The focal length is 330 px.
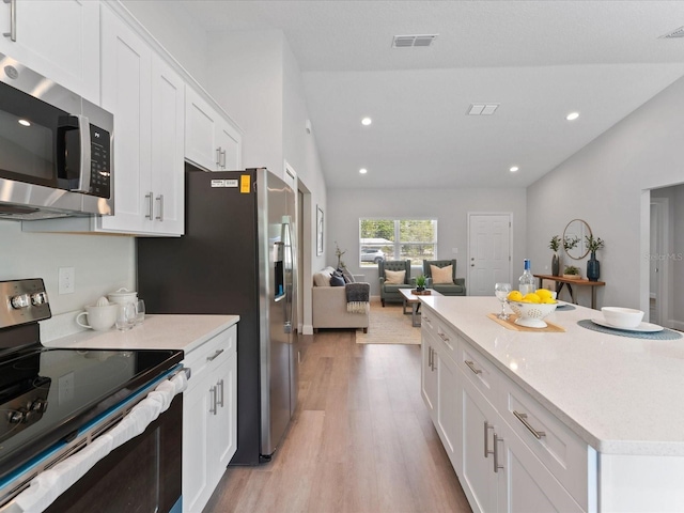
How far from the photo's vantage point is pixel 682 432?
2.30ft

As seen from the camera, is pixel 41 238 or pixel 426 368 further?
pixel 426 368

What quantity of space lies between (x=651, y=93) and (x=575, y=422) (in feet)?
19.2

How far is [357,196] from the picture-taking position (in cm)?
809

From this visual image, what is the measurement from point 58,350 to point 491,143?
252 inches

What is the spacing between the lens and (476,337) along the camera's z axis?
4.68 feet

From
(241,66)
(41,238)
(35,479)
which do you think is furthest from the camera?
(241,66)

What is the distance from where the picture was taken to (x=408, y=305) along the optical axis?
23.2ft

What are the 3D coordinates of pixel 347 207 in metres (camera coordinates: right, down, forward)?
(0.14, -1.18, 8.09)

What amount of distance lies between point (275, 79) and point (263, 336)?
7.51 ft

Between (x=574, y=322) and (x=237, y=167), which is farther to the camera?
(x=237, y=167)

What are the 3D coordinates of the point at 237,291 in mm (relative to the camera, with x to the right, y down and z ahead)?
(-591, 197, 1885)

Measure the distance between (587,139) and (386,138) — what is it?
11.2 ft

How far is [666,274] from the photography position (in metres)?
5.24

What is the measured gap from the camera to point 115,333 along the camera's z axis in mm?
1510

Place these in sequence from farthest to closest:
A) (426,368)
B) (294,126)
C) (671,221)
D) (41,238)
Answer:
(671,221)
(294,126)
(426,368)
(41,238)

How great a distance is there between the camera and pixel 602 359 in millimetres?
1140

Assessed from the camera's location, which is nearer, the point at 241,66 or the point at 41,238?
the point at 41,238

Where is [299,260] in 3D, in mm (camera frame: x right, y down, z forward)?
(-625, 55, 4926)

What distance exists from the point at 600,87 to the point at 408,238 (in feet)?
14.8

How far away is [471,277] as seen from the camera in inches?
317

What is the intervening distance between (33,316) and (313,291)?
367cm

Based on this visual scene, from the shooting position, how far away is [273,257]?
6.48 ft
